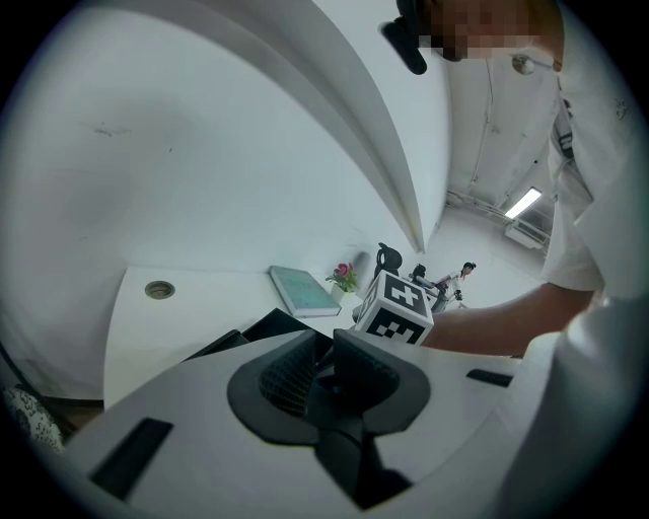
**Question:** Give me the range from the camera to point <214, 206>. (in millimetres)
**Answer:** Approximately 339 millimetres.

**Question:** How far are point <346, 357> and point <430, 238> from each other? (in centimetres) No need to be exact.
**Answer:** Approximately 448 centimetres.

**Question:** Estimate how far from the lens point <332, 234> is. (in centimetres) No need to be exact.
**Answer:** Approximately 75 centimetres.

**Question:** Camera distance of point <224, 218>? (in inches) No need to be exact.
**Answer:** Approximately 15 inches.

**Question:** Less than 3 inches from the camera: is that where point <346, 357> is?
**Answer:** No.

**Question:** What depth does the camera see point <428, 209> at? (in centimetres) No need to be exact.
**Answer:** Approximately 163 centimetres.

